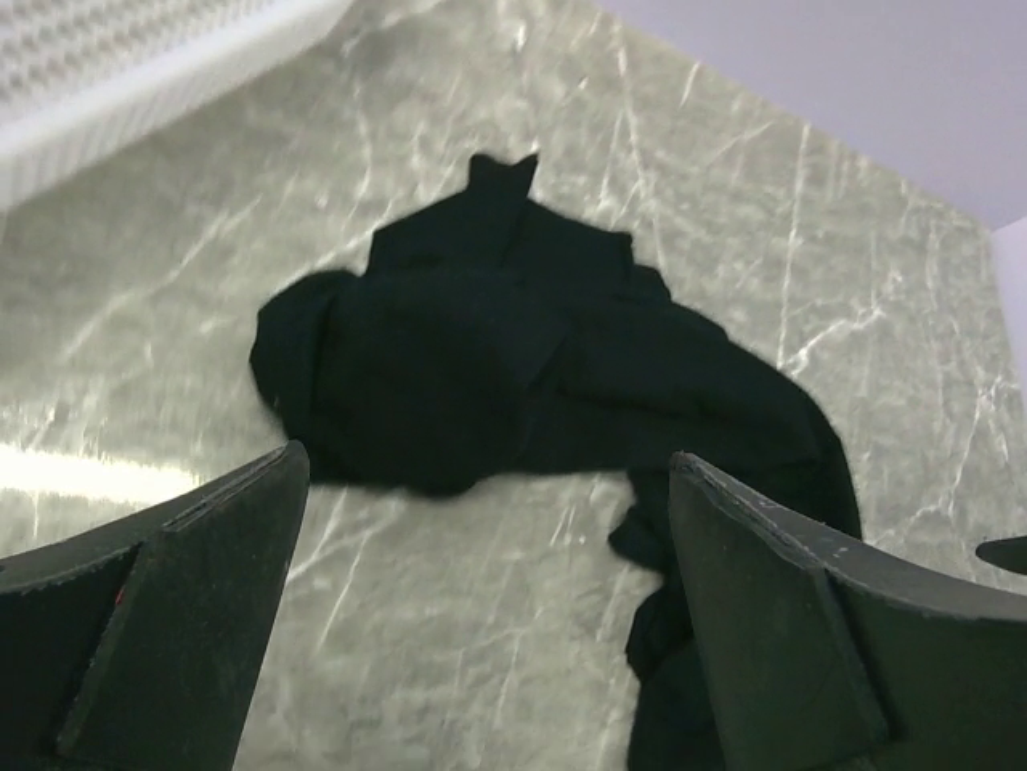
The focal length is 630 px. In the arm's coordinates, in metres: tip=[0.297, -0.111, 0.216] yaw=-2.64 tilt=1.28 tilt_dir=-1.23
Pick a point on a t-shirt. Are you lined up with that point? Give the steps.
T-shirt: pixel (514, 344)
Going straight down, the gripper lands at: (309, 546)
Gap right in the picture: about 0.071 m
Gap up in the picture: about 0.094 m
Picture right, in the arm's axes = (cos(yaw), sin(yaw)) = (cos(-2.64), sin(-2.64)) = (-0.877, -0.481)
Picture up, in the arm's axes = (-sin(yaw), cos(yaw)) = (0.481, -0.877)
Move = gap right * picture right + gap up * picture up = 0.071 * (-0.877, -0.481) + 0.094 * (0.481, -0.877) = (-0.017, -0.117) m
Goal = tip + move = (0.297, -0.111) + (-0.017, -0.117) = (0.280, -0.228) m
Distance to move = sqrt((-0.017)^2 + (-0.117)^2) = 0.118 m
Lined up (within 0.02 m)? 0.118 >= 0.02, so no
